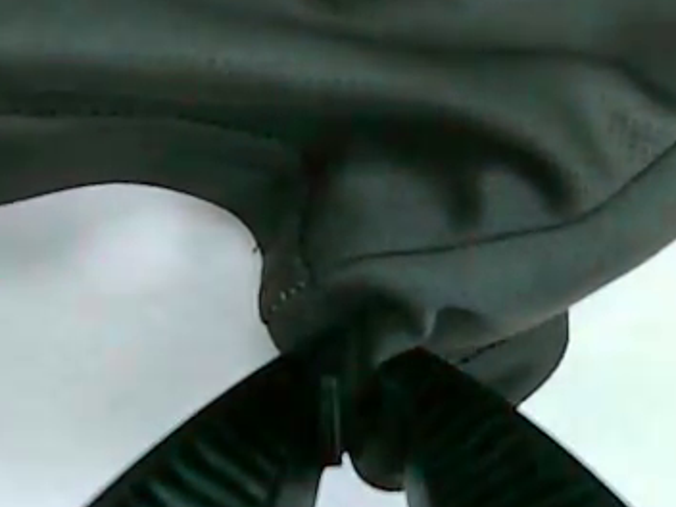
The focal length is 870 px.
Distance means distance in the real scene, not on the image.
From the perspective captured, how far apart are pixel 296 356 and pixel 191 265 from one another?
1.32 inches

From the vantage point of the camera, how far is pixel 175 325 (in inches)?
6.20

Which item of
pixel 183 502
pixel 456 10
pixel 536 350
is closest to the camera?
pixel 183 502

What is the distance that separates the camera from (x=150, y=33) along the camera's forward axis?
0.129 metres

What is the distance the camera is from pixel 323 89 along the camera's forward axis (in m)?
0.130

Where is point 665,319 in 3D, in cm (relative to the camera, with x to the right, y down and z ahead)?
(5.7, 1.2, 14.7)

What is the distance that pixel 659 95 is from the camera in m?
0.129

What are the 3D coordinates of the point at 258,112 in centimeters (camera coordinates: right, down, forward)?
(-1.2, -2.1, 13.2)

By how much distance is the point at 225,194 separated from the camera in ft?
0.466

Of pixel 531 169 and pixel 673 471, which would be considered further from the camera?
pixel 673 471

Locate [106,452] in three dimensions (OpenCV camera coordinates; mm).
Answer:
(-43, 38, 170)

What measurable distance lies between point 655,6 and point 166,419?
0.366ft

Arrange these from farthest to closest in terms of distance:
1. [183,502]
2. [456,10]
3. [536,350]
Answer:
1. [536,350]
2. [456,10]
3. [183,502]

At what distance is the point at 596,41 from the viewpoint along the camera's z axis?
0.128m

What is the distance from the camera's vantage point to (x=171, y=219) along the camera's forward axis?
14.9 centimetres

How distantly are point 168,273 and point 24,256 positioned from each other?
2.5 cm

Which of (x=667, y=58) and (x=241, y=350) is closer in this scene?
(x=667, y=58)

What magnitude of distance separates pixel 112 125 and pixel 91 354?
4.8 cm

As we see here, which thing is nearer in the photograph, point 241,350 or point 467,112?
point 467,112

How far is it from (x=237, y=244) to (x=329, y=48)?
0.038 meters

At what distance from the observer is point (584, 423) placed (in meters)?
0.157

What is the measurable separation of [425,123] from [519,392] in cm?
5.3

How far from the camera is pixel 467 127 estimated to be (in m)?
0.130
